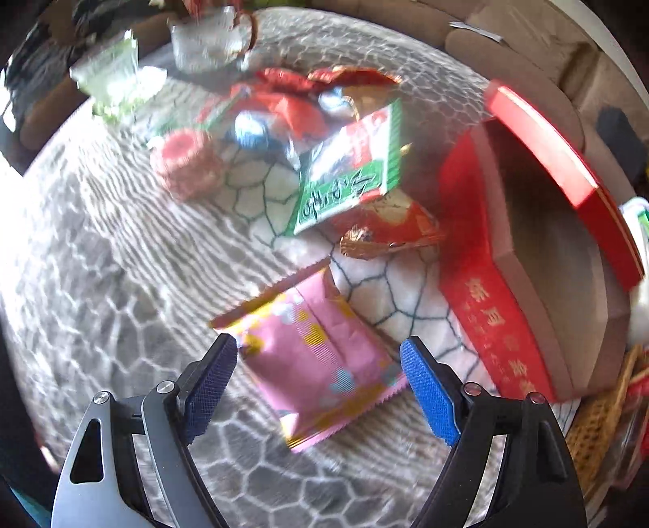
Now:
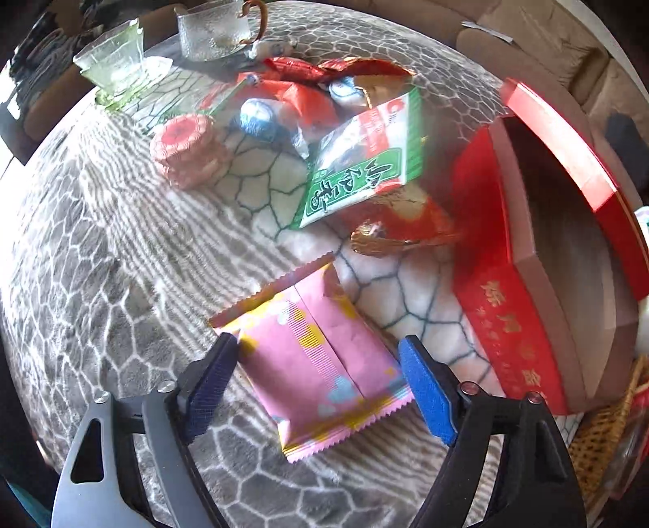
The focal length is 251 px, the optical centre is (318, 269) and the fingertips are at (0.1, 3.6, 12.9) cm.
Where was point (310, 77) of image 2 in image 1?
[300, 89]
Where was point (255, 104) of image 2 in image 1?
[249, 118]
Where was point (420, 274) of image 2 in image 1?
[407, 274]
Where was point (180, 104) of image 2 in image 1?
[176, 117]
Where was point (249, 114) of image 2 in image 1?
[243, 128]
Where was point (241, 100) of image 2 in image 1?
[235, 113]
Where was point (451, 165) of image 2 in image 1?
[438, 168]
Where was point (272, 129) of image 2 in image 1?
[265, 142]
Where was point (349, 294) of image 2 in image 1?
[343, 295]
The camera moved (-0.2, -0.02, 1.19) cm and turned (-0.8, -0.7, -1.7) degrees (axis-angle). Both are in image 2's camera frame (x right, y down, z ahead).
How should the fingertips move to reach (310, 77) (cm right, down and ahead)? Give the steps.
In image 1: (300, 89)
Lens distortion: too large to triangulate
Estimated depth ≈ 17.1 cm
Right of the camera ≈ -0.7 cm
Down from the camera ≈ -16.8 cm
From the fingertips = (right, down, depth) − fingertips = (-0.7, -16.8, 17.1) − (0.1, 3.6, 12.9) = (-0.8, -20.4, 4.2) cm
Between the fingers? no
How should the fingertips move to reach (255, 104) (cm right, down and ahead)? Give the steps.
In image 1: (249, 118)
Lens distortion: too large to triangulate
Estimated depth ≈ 14.7 cm
Right of the camera ≈ -4.5 cm
Down from the camera ≈ -11.8 cm
From the fingertips = (right, down, depth) − fingertips = (-4.5, -11.8, 14.7) − (0.1, 3.6, 12.9) = (-4.6, -15.4, 1.8) cm
Between the fingers? no
